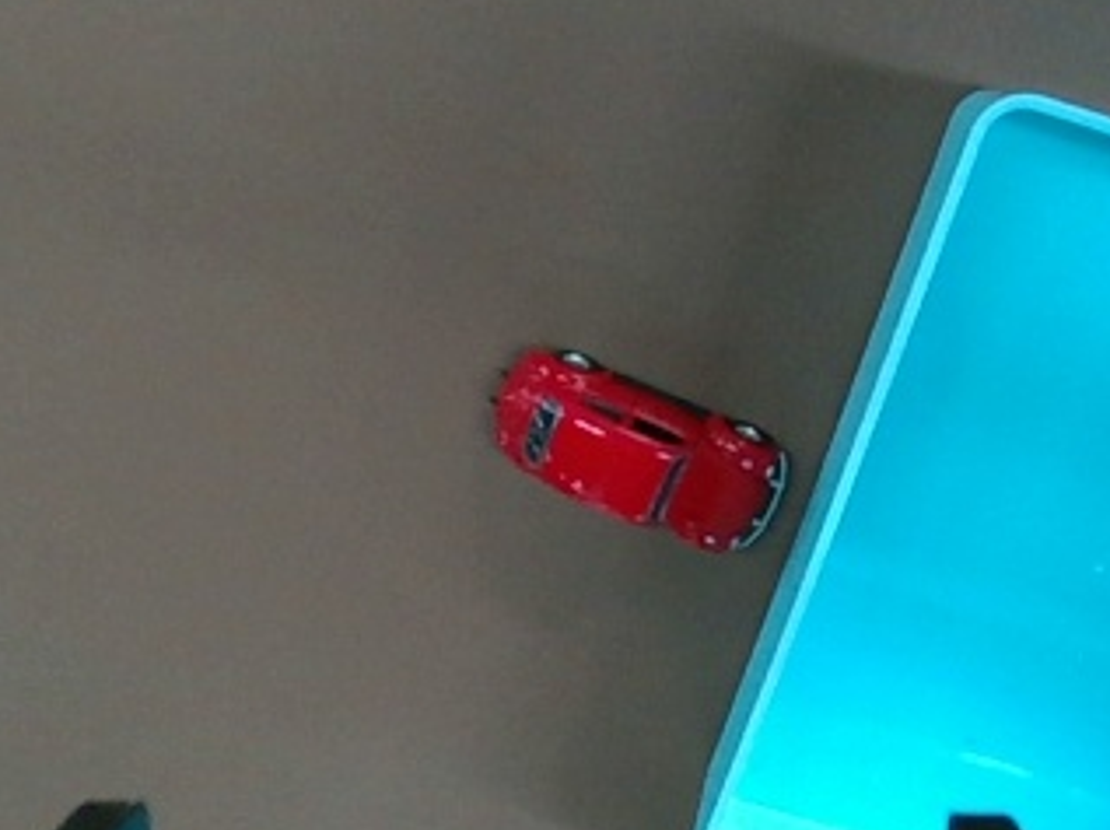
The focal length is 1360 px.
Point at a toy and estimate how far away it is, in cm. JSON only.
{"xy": [642, 446], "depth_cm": 46.9}
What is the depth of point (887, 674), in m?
0.514
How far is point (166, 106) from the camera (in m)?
0.470
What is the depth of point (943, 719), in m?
0.517
